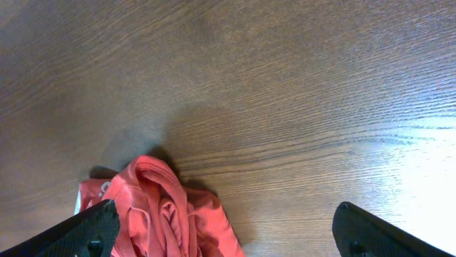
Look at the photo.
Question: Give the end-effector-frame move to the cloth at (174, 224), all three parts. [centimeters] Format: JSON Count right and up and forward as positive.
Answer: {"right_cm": -5.8, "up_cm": -13.6, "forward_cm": 11.9}

